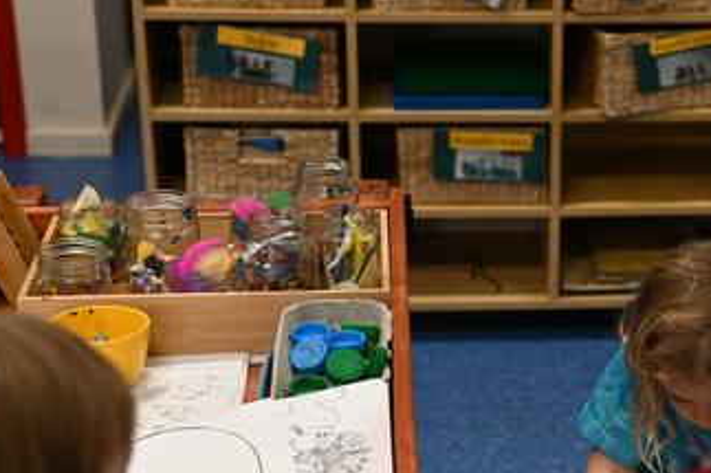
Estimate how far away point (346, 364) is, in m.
2.012
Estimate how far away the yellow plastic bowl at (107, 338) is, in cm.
210.2
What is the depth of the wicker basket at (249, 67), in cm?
377.3
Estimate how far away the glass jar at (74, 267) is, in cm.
217.4
